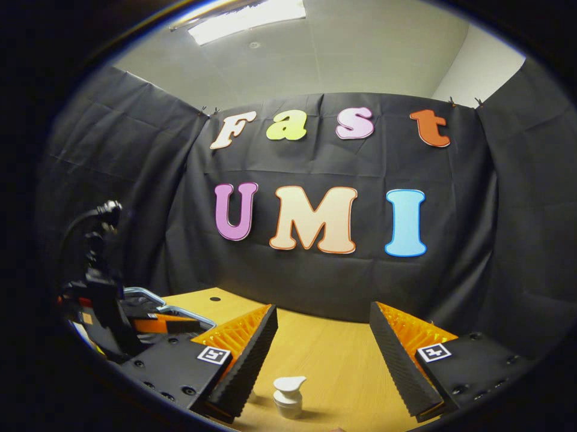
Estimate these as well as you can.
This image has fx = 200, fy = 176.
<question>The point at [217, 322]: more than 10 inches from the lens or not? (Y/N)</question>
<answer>Y</answer>
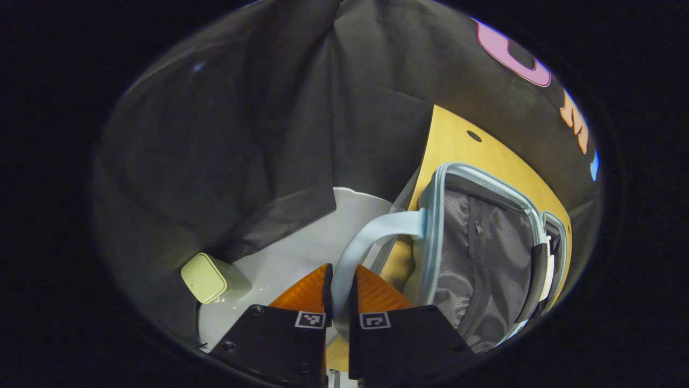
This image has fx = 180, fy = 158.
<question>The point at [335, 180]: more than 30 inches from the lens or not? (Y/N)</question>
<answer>Y</answer>
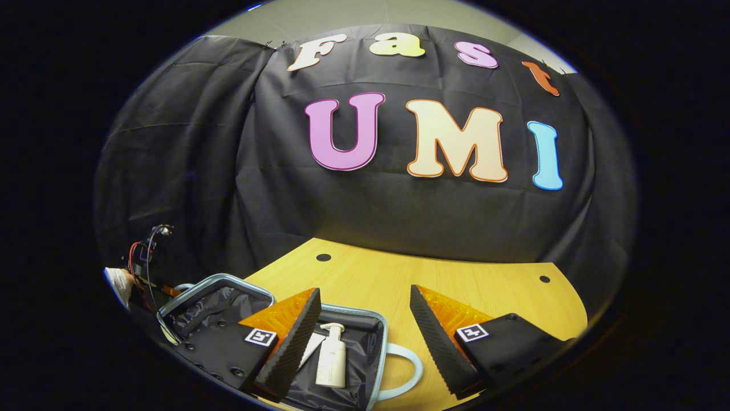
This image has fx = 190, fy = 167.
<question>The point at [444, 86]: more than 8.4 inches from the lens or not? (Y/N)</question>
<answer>Y</answer>
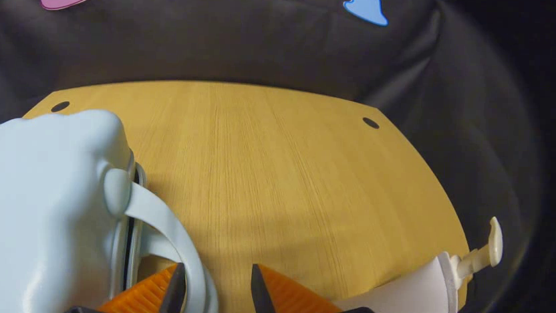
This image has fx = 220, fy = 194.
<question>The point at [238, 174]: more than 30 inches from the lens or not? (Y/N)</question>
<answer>N</answer>
